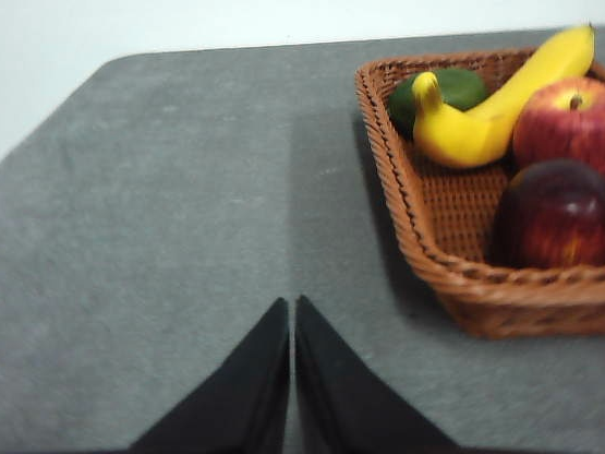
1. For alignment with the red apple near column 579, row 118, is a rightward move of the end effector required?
Yes.
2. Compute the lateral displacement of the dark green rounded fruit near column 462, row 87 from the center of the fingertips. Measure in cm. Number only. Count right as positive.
+13.2
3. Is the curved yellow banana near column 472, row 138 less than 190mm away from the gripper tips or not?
No.
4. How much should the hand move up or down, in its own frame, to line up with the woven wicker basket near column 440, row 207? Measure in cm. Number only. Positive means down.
+5.7
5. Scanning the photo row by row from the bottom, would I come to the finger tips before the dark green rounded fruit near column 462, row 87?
Yes.
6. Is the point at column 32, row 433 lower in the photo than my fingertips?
Yes.
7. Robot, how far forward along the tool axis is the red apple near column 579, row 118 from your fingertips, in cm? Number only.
19.2
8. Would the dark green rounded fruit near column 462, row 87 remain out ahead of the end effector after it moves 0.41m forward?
No.
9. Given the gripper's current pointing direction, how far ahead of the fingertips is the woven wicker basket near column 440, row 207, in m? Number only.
0.207
